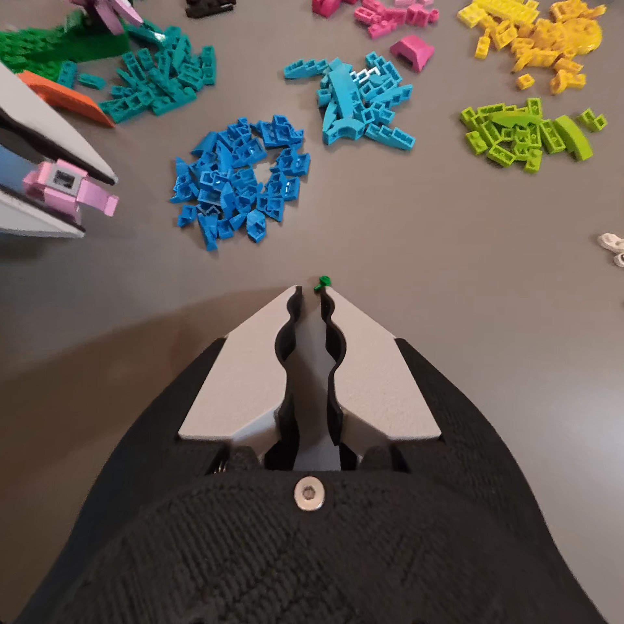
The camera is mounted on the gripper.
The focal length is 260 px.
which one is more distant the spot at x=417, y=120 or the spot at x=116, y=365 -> The spot at x=417, y=120.
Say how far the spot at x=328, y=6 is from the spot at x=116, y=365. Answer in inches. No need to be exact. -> 12 inches.
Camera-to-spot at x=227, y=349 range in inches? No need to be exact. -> 4 inches.
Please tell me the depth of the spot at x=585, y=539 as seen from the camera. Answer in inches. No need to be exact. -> 5 inches.
